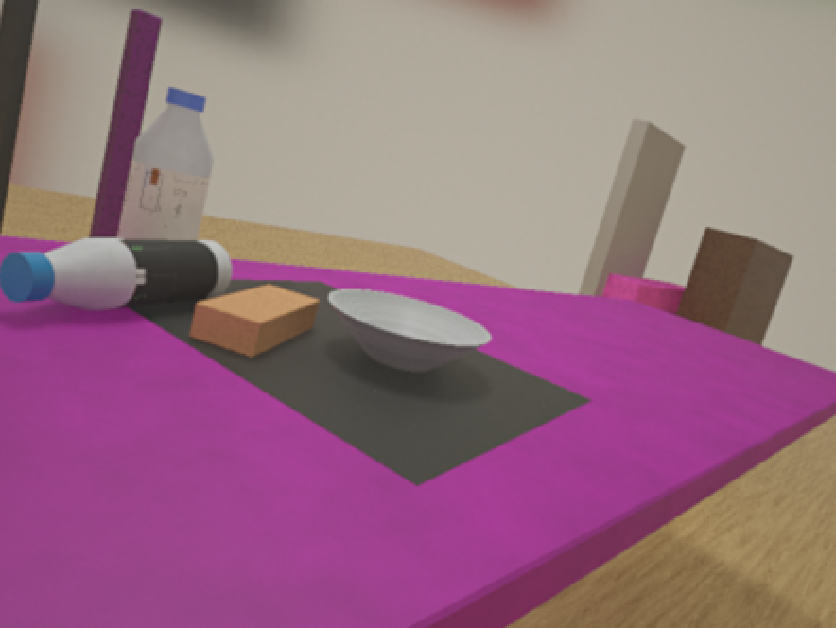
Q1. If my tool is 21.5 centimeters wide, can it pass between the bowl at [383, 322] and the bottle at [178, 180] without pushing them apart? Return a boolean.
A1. false

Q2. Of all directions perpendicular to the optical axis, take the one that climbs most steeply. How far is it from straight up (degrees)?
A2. 12 deg

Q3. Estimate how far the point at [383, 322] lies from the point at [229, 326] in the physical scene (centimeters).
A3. 15.0 centimeters

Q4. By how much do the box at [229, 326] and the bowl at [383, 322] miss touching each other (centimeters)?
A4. 1.8 centimeters

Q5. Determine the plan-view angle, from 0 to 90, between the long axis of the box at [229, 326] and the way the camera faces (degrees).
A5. 9 deg

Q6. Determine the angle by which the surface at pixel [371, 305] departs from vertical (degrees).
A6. 45 deg

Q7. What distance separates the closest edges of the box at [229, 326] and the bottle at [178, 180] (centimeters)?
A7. 7.9 centimeters

